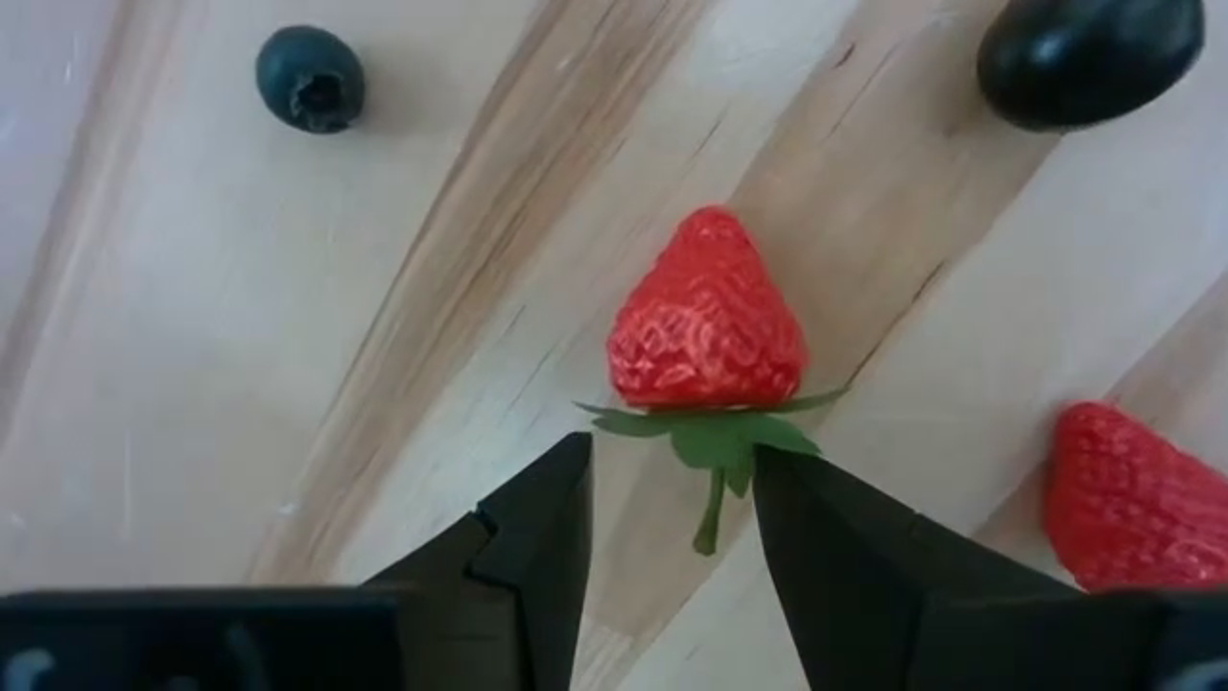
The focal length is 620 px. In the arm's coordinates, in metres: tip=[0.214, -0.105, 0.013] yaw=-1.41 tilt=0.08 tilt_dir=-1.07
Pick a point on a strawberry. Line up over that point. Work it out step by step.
Strawberry: at (707, 317)
Where the gripper would land: (677, 460)
Error right in the picture ≈ 0.004 m
Error up in the picture ≈ 0.027 m
Picture right, in the arm's axes = (cos(yaw), sin(yaw)) = (cos(-1.41), sin(-1.41)) = (0.160, -0.987)
Picture up, in the arm's axes = (-sin(yaw), cos(yaw)) = (0.987, 0.160)
Move = error right * picture right + error up * picture up = 0.004 * (0.160, -0.987) + 0.027 * (0.987, 0.160) = (0.027, 0.000) m
Target = tip + move = (0.214, -0.105) + (0.027, 0.000) = (0.241, -0.105) m
Distance to move = sqrt(0.027^2 + 0.000^2) = 0.027 m
Lined up before the move (within 0.02 m)? 0.027 >= 0.02, so no
